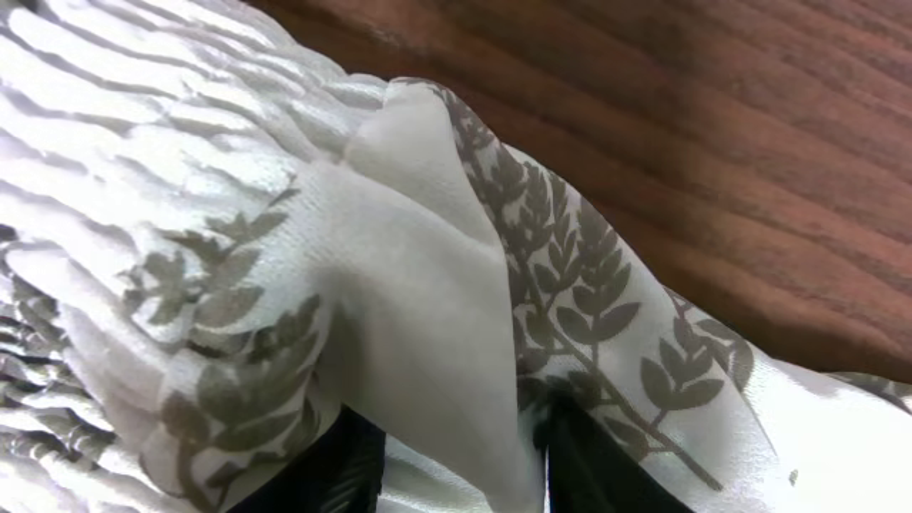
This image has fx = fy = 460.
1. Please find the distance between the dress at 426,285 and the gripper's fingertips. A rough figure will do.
0.03 m
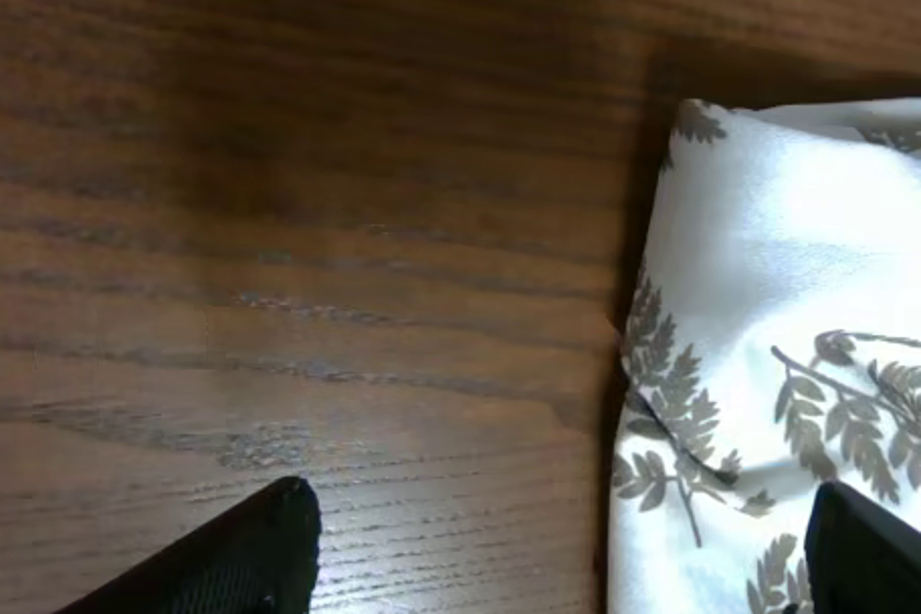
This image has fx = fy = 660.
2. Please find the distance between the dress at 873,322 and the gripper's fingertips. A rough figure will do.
0.10 m
